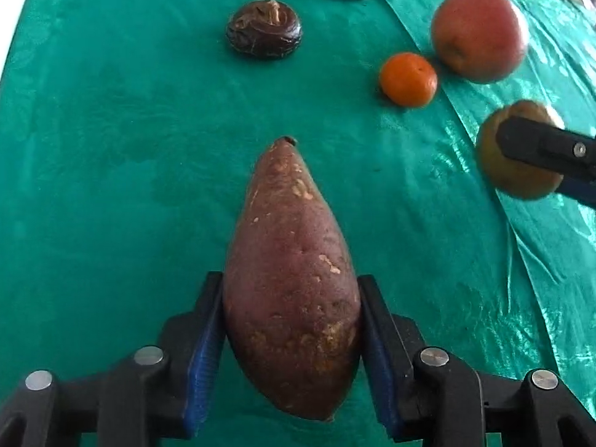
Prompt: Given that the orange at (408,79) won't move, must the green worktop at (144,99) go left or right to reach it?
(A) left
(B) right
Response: B

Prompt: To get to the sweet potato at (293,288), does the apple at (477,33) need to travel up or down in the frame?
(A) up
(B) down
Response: B

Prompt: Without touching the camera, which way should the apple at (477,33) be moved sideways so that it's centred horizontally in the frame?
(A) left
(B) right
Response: A

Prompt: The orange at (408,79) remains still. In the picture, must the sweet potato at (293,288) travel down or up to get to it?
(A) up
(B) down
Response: A

